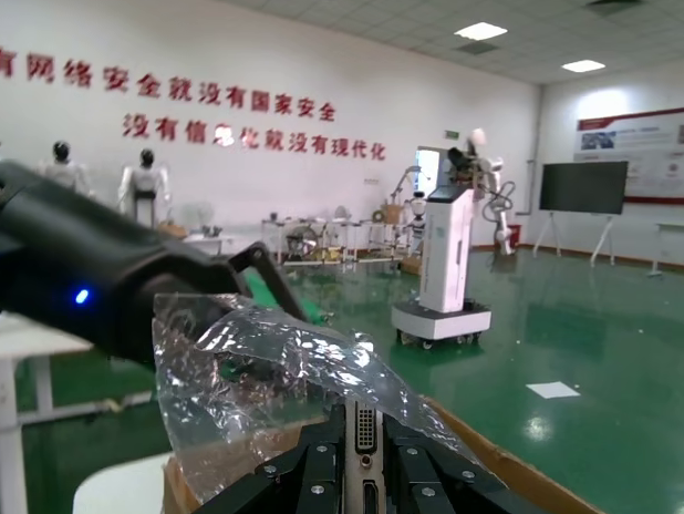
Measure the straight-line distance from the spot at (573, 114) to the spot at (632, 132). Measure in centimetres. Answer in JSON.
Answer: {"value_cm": 107}
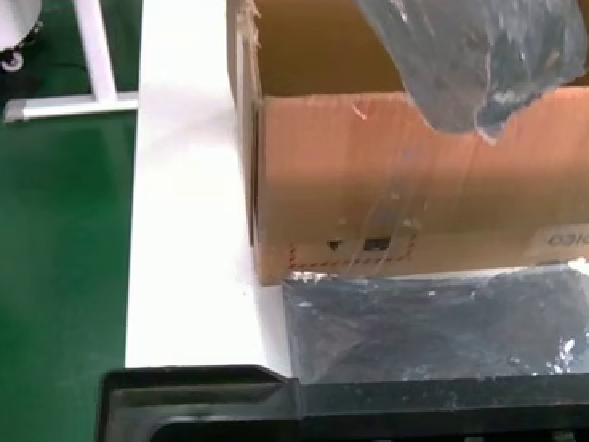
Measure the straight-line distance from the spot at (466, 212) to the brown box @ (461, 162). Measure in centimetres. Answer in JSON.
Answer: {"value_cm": 5}
